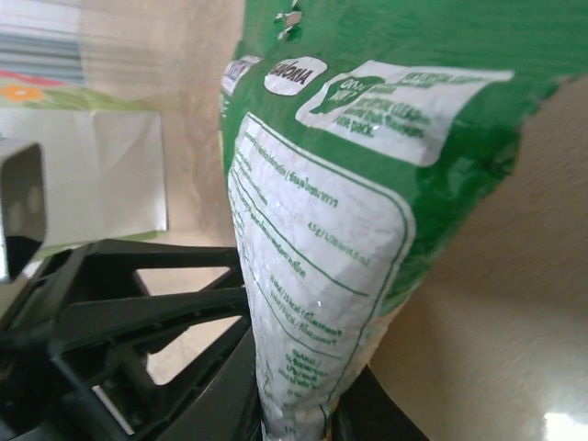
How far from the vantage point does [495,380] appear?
99 mm

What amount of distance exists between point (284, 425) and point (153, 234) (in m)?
0.297

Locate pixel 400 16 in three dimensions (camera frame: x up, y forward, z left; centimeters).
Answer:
(5.5, 9.8, -3.0)

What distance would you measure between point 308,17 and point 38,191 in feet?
0.383

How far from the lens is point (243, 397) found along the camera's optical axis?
0.208 feet

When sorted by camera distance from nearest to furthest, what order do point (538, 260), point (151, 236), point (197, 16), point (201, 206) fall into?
point (538, 260) < point (197, 16) < point (201, 206) < point (151, 236)

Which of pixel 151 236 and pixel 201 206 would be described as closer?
pixel 201 206

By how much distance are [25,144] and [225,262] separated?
0.101 metres

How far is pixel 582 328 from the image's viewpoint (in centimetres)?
8.1

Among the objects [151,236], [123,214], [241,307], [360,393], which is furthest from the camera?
[151,236]

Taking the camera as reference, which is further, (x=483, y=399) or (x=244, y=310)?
(x=244, y=310)

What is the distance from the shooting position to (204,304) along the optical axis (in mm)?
144

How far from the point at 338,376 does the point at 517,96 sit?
0.163 feet

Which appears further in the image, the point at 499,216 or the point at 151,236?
the point at 151,236

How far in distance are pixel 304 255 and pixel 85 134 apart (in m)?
0.284

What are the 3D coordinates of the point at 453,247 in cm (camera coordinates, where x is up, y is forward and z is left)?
(-0.8, 10.4, -4.6)

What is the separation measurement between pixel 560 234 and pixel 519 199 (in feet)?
0.038

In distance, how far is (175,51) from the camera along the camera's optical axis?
0.262 m

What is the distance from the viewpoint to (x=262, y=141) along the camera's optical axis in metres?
0.077

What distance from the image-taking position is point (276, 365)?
66 millimetres

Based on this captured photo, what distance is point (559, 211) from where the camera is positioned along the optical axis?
0.081m

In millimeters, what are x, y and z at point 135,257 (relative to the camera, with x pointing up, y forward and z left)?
(-19, 177, 77)

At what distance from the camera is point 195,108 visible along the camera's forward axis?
24.7 centimetres
